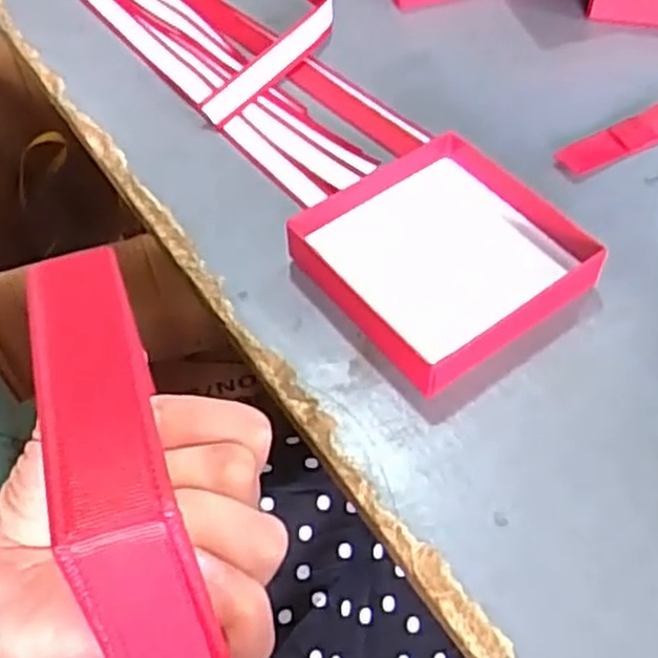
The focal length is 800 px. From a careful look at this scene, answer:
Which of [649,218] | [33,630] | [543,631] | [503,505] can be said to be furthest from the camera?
[649,218]

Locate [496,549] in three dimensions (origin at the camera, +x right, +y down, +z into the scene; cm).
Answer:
(5.6, 7.3, 26.6)

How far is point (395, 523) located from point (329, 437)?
41 mm

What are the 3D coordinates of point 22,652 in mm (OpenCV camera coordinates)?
(-88, 93, 225)

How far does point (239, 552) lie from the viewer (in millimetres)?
215

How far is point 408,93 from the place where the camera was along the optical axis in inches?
16.10

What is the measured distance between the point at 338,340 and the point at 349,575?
0.168 metres

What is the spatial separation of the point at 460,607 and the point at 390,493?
4.4 cm

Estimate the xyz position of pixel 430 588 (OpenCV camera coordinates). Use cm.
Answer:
(3.3, 8.5, 26.1)

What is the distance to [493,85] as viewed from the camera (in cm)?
40.8

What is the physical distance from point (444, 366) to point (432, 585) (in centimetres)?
7.5

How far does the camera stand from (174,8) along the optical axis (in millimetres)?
460

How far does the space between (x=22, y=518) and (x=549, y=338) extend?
20.3cm

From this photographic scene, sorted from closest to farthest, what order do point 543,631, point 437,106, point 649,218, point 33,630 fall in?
point 33,630 < point 543,631 < point 649,218 < point 437,106

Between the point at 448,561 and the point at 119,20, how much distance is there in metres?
0.360

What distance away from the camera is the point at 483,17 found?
0.448 m

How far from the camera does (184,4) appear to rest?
0.461 m

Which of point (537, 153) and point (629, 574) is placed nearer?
point (629, 574)

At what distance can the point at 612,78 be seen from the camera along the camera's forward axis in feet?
1.327

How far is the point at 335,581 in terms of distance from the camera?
1.387 ft

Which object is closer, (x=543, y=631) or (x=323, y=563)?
(x=543, y=631)

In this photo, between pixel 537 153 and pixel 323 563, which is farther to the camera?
pixel 323 563

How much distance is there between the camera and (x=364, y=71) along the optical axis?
421 mm
